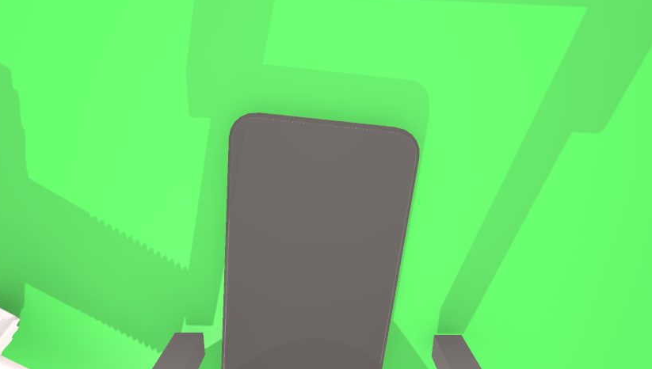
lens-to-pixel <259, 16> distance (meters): 0.123
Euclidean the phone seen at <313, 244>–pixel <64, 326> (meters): 0.129
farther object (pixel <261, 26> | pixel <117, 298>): pixel <117, 298>
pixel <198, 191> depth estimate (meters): 0.139
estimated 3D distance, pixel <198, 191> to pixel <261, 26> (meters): 0.071
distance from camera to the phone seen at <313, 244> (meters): 0.136
